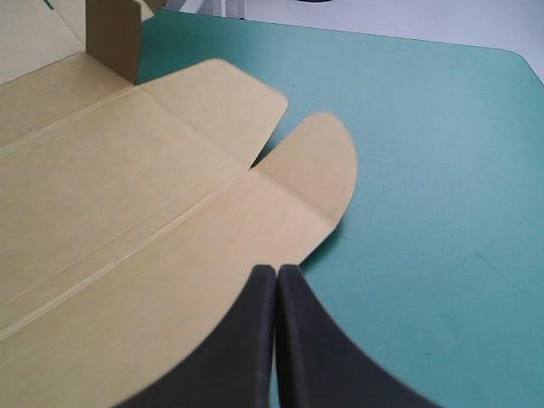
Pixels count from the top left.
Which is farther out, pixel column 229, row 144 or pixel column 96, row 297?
pixel column 229, row 144
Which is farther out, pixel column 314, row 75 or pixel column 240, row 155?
pixel column 314, row 75
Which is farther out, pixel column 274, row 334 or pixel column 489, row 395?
pixel column 489, row 395
